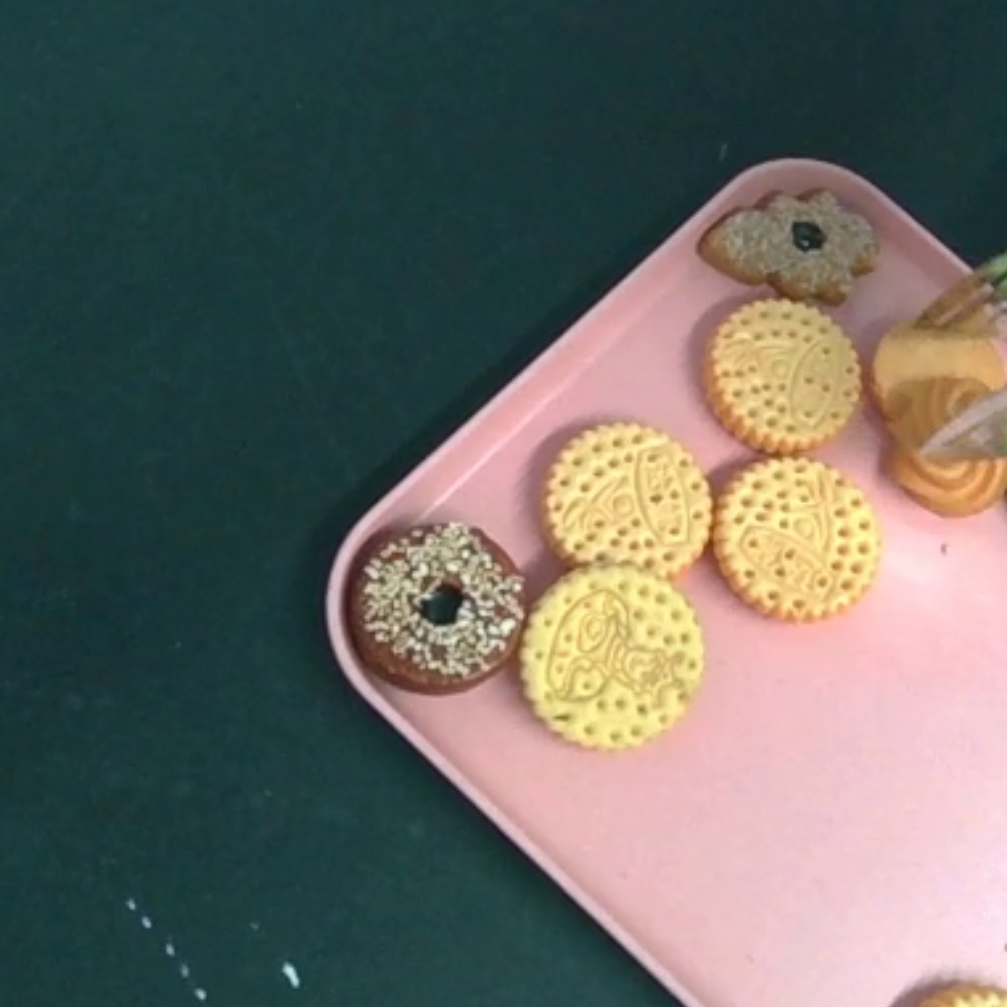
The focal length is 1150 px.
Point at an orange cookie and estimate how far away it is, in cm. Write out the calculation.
Position in the image: (783, 376)
Edge pixels: (707, 376), (860, 376)
Size in pixels = 860 - 707 = 153 px
Physical size ≈ 4.6 cm
Distance from the camera = focal length · physical size / size in pixels = 1150 · 4.6 / 153 = 34.6 cm
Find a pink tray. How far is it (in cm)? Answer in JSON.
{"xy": [947, 796], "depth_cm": 31.2}
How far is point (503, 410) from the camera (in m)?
0.318
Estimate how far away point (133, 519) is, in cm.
30.1
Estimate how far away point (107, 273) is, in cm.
32.2
